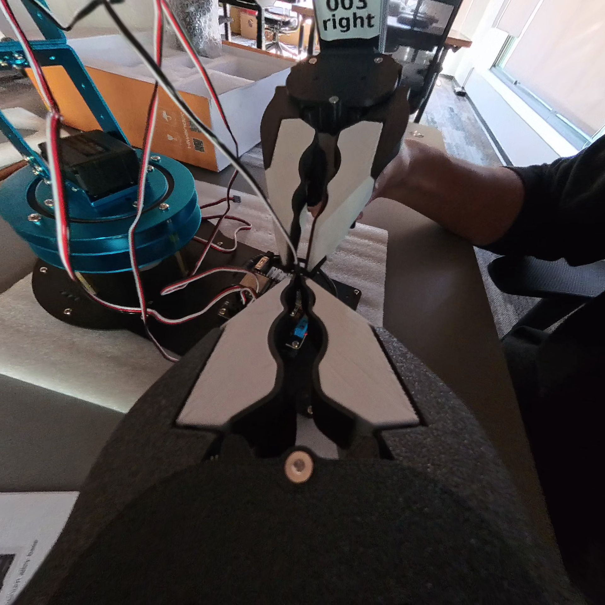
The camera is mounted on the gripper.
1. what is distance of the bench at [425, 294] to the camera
About 10.9 in.
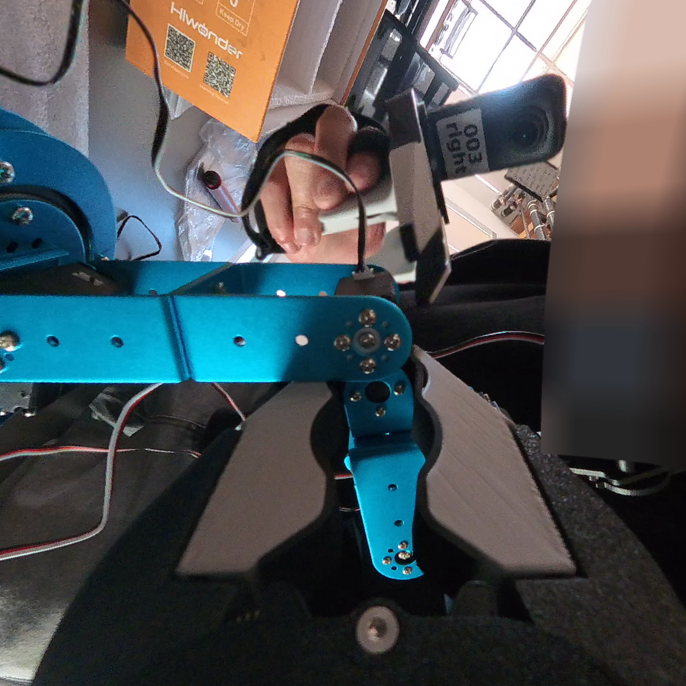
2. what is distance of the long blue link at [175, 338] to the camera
About 4.3 in.
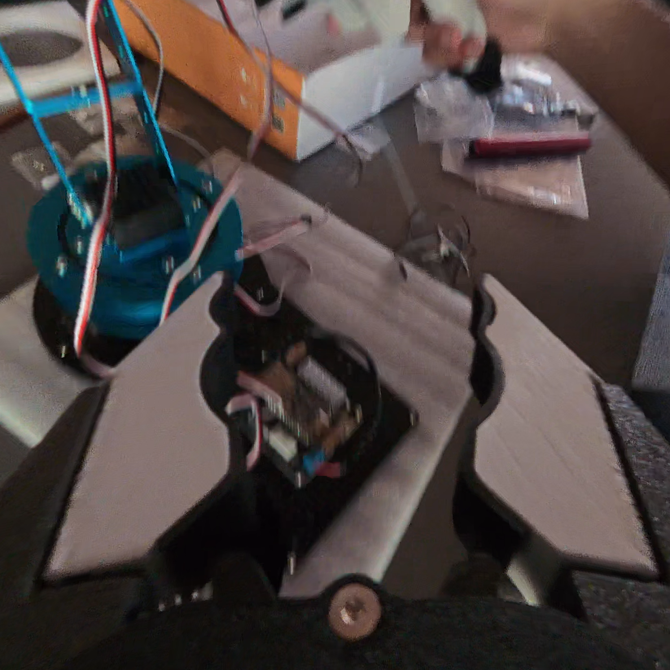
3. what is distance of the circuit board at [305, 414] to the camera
About 11.2 in.
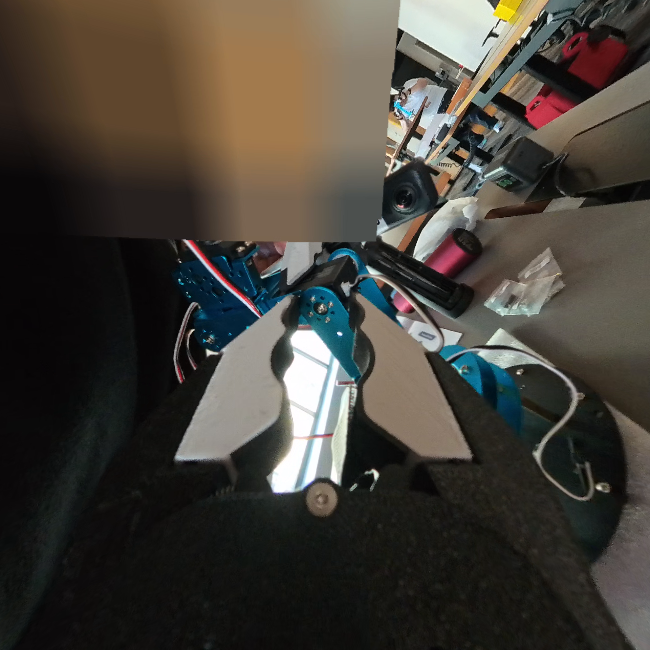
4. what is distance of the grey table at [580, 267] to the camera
About 9.8 in.
